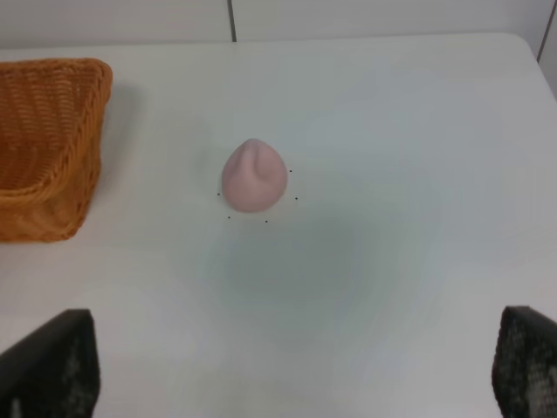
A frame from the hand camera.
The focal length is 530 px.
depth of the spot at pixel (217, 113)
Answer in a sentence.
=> From where the picture was taken, the spot at pixel (217, 113) is about 59.3 centimetres away.
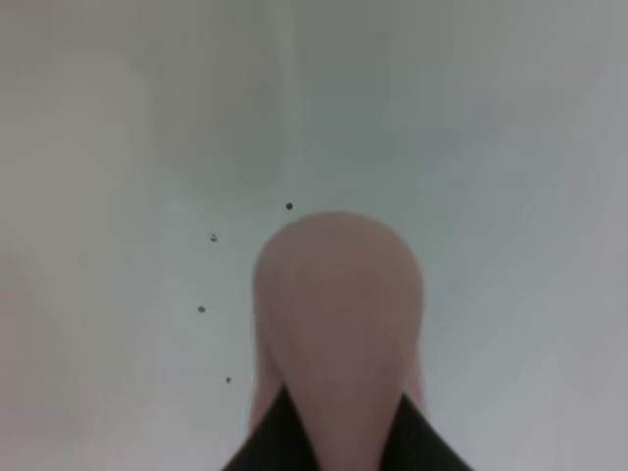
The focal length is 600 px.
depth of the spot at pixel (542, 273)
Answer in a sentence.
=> From where the picture was taken, the spot at pixel (542, 273) is about 26.0 centimetres away.
